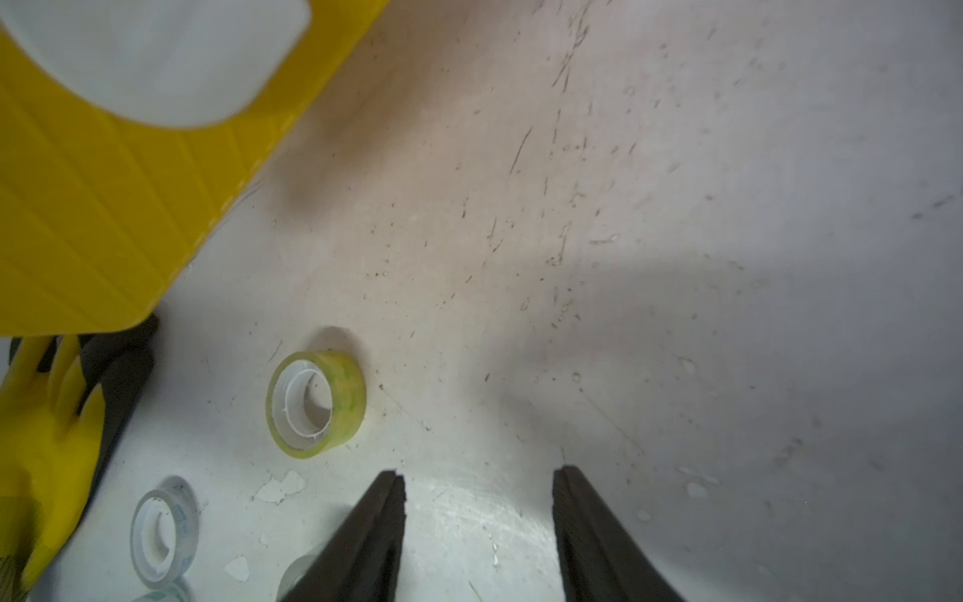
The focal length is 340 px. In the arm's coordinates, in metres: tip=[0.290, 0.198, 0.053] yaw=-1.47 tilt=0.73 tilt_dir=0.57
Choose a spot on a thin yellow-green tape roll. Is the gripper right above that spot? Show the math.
Thin yellow-green tape roll: at (316, 392)
Spot straight below the gripper: (514, 452)
Offset right in the image ≈ -0.099 m
Offset up in the image ≈ 0.017 m
Image right, in the arm's axes = (cos(yaw), sin(yaw)) = (cos(-1.47), sin(-1.47)) = (0.101, -0.995)
Image up, in the arm's axes = (-sin(yaw), cos(yaw)) = (0.995, 0.101)
Move = offset right · image right + offset up · image up = -0.099 · (0.101, -0.995) + 0.017 · (0.995, 0.101) = (0.007, 0.100) m
New position = tip + move = (0.290, 0.198) + (0.007, 0.100) = (0.297, 0.298) m
Distance to move = √(0.007² + 0.100²) = 0.100 m
Lined up (within 0.02 m)? 0.100 ≥ 0.02, so no
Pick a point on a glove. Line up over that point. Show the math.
Glove: at (95, 368)
Spot straight below the gripper: (514, 452)
Offset right in the image ≈ -0.250 m
Offset up in the image ≈ 0.025 m
Image right, in the arm's axes = (cos(yaw), sin(yaw)) = (cos(-1.47), sin(-1.47)) = (0.101, -0.995)
Image up, in the arm's axes = (-sin(yaw), cos(yaw)) = (0.995, 0.101)
Move = offset right · image right + offset up · image up = -0.250 · (0.101, -0.995) + 0.025 · (0.995, 0.101) = (0.000, 0.251) m
New position = tip + move = (0.290, 0.198) + (0.000, 0.251) = (0.290, 0.449) m
Distance to move = √(0.000² + 0.251²) = 0.251 m
Lined up already (within 0.02 m)? 0.251 ≥ 0.02, so no
